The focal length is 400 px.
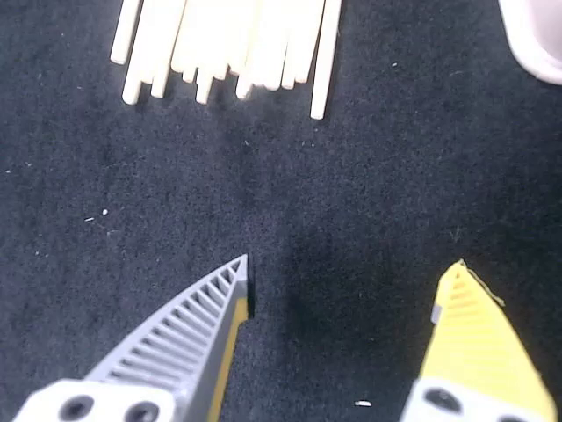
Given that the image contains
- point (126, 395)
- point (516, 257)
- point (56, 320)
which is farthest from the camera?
point (56, 320)

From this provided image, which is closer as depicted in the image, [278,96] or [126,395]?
[126,395]

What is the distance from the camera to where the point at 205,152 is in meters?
0.153

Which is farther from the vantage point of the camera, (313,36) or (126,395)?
(313,36)

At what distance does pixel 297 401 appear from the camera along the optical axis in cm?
13.6

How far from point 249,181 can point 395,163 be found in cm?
5.2

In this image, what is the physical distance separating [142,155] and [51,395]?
10.2cm

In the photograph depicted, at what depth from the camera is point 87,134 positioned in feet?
0.540

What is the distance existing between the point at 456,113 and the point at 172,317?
0.111 m

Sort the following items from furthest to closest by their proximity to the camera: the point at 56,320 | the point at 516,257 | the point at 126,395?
the point at 56,320 → the point at 516,257 → the point at 126,395

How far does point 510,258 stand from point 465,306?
0.036 meters

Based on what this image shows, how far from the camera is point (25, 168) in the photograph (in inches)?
6.66

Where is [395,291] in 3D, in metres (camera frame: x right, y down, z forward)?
(0.041, 0.028, 0.133)

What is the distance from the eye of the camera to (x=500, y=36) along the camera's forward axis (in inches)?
5.32

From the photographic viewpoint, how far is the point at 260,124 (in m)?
0.149

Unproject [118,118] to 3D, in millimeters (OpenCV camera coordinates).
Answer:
(-62, -36, 162)

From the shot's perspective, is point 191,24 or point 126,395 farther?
point 191,24

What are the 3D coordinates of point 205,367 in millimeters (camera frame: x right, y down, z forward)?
(-14, 35, 87)

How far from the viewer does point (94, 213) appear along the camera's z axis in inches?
6.30

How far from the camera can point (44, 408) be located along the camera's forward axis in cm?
7.1

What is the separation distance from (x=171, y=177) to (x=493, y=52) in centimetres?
12.2

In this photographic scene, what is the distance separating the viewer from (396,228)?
13.5cm

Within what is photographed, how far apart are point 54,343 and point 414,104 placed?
0.162 meters
